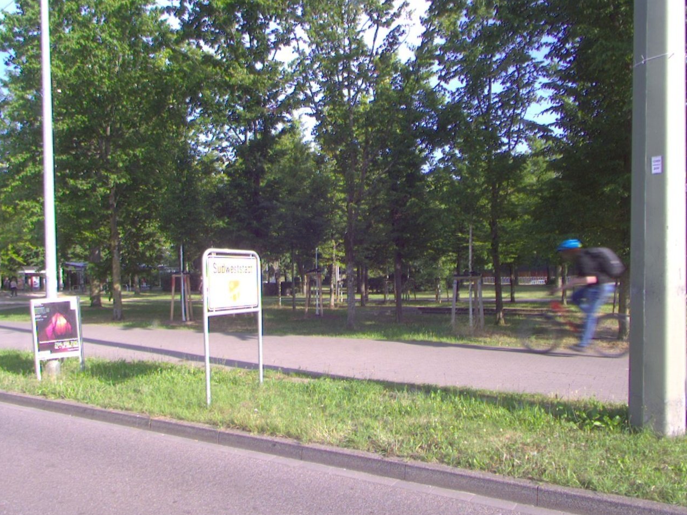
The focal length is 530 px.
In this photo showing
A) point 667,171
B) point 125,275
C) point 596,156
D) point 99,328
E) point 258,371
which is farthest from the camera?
point 125,275

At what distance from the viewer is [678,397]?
15.2 feet

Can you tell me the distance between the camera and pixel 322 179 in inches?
477

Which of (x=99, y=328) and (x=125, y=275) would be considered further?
(x=125, y=275)

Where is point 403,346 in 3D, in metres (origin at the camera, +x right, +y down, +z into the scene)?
(1.11, 1.61, 10.02)

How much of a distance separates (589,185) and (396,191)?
269 inches

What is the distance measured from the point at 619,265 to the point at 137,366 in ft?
24.6

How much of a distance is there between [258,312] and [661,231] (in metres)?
4.37

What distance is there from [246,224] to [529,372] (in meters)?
8.62

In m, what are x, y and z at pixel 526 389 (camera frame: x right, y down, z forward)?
(2.21, 1.54, 6.49)

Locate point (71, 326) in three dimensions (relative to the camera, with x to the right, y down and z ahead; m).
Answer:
(-4.24, 1.02, 8.08)

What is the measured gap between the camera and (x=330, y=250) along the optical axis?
23.5 m

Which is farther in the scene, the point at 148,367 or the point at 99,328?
the point at 99,328

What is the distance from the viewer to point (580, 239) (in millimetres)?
10214

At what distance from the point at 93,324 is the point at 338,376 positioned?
36.6 feet

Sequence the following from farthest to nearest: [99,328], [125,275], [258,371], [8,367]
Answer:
[125,275] → [99,328] → [8,367] → [258,371]

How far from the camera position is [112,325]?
49.9 feet

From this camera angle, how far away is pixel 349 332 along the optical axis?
486 inches

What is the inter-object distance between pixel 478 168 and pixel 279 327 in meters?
6.48

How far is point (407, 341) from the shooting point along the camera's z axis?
417 inches

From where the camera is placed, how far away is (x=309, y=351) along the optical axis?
31.6ft

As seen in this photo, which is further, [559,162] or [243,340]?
[243,340]

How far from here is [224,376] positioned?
735 centimetres
